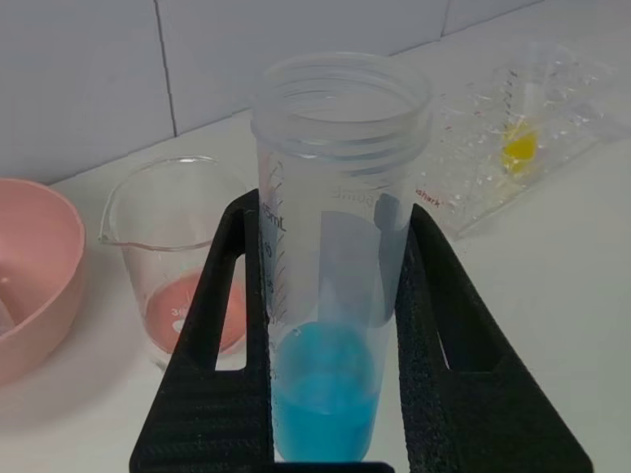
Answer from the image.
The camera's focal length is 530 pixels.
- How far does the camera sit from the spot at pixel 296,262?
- 11 centimetres.
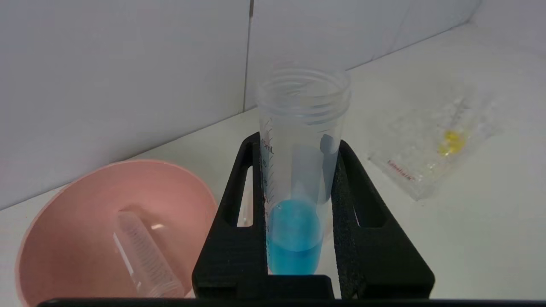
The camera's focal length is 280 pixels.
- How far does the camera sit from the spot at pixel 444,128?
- 48 centimetres.
